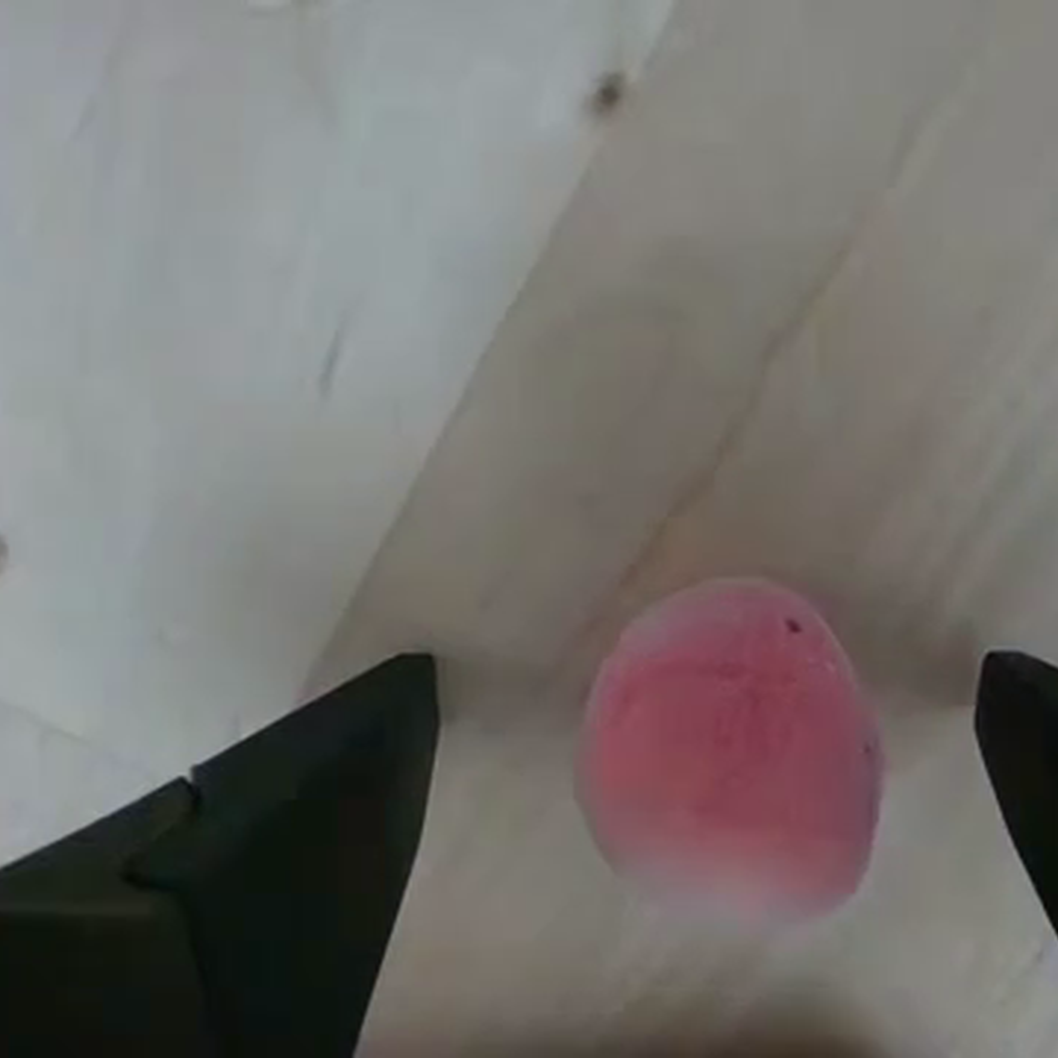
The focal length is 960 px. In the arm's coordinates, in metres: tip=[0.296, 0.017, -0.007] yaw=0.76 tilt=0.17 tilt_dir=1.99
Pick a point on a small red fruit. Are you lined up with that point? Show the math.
Small red fruit: pixel (730, 745)
Going straight down, the gripper lands at: (715, 703)
Offset right in the picture ≈ -0.002 m
Offset up in the picture ≈ 0.003 m
Picture right, in the arm's axes = (cos(yaw), sin(yaw)) = (cos(0.76), sin(0.76)) = (0.725, 0.689)
Picture up, in the arm's axes = (-sin(yaw), cos(yaw)) = (-0.689, 0.725)
Move = offset right × picture right + offset up × picture up = -0.002 × (0.725, 0.689) + 0.003 × (-0.689, 0.725) = (-0.004, 0.001) m
New position = tip + move = (0.296, 0.017) + (-0.004, 0.001) = (0.292, 0.018) m
Distance to move = √((-0.004)² + 0.001²) = 0.004 m
Lined up (within 0.02 m)? 0.004 < 0.02, so yes
